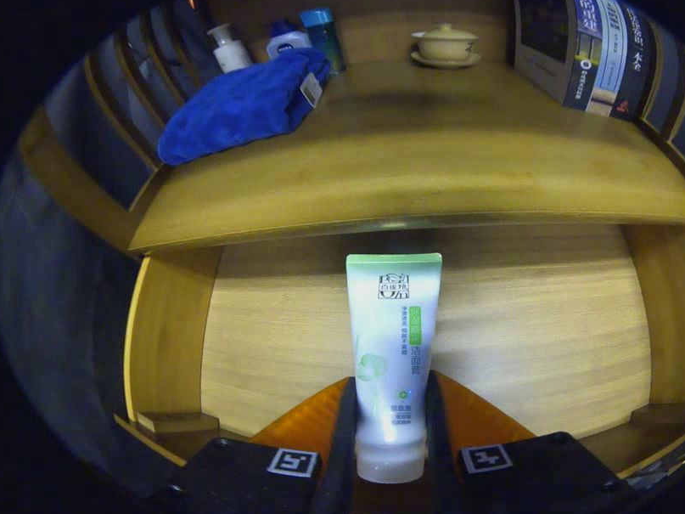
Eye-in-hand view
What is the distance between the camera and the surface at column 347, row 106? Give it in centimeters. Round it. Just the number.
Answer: 25
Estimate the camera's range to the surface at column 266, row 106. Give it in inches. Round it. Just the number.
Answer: 9
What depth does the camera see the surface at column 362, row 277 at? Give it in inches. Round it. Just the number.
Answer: 5
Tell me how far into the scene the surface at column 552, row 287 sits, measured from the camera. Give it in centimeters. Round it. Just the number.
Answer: 17
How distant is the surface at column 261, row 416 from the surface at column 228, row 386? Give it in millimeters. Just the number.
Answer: 44
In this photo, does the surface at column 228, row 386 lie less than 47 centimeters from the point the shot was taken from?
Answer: Yes.
